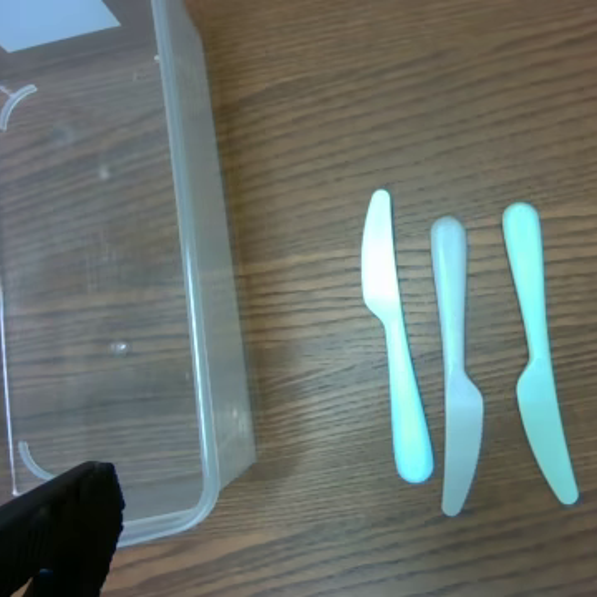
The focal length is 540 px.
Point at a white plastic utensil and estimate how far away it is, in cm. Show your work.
Location: (446, 231)
Opposite edges: (453, 219), (464, 499)
Size in the image = √((464 − 453)² + (499 − 219)²) = 280 px
Real size ≈ 16.6 cm
Depth = focal length × real size / size in the image = 540 × 16.6 / 280 = 32.0 cm
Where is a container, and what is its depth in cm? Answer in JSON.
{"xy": [42, 339], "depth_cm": 35.2}
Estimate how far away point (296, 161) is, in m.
0.351
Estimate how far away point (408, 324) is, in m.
0.328
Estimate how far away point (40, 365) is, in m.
0.349
